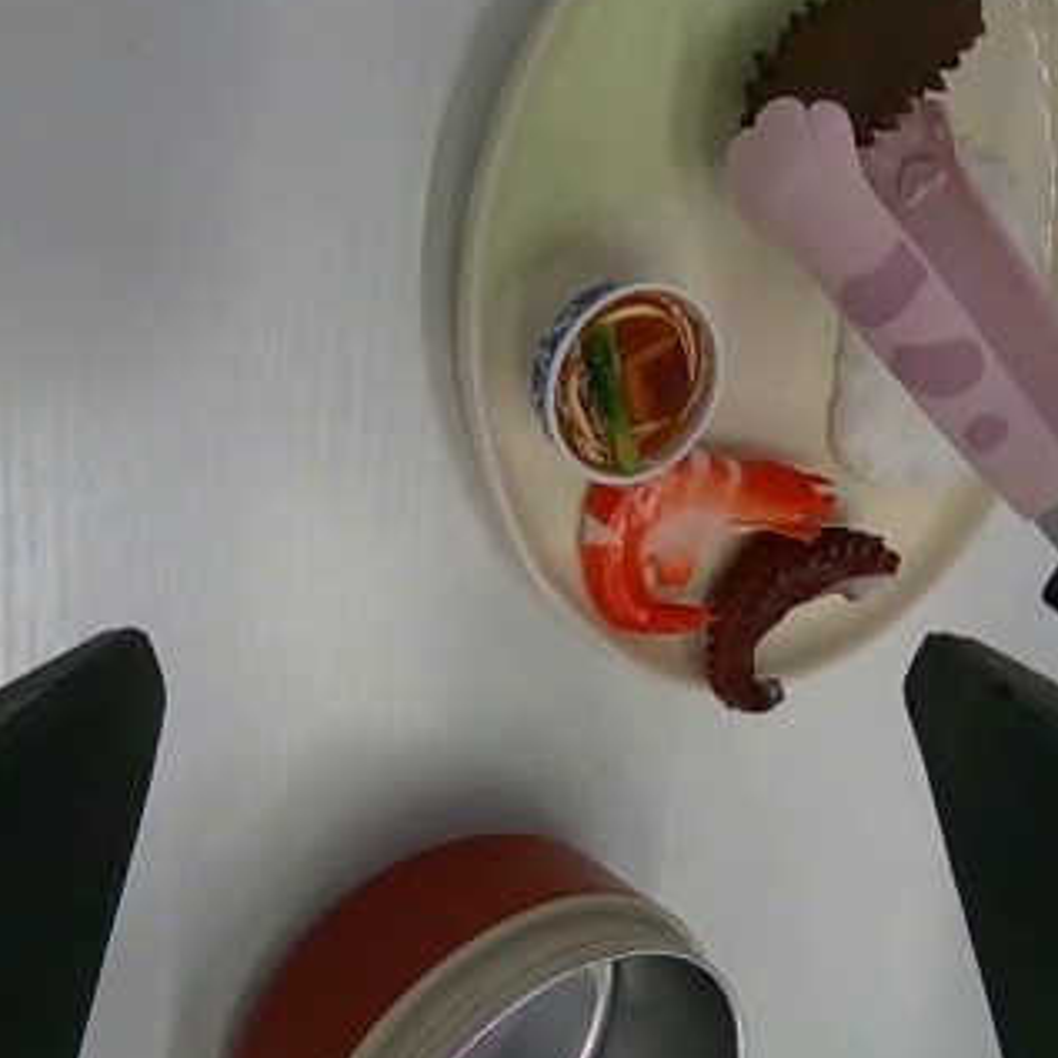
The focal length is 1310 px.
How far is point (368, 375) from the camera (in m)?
0.258
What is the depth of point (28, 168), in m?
0.210
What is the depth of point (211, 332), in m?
0.236
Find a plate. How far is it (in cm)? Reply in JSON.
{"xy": [615, 118], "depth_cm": 26.9}
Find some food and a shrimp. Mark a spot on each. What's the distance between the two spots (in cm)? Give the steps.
Food: at (772, 572), depth ≈ 31.8 cm
Shrimp: at (645, 535), depth ≈ 29.5 cm
Difference across the image ≈ 3.4 cm
Depth difference = 31.8 - 29.5 = 2.3 cm
Distance = √(difference across the image² + depth difference²) = √(3.4² + 2.3²) = 4.1 cm
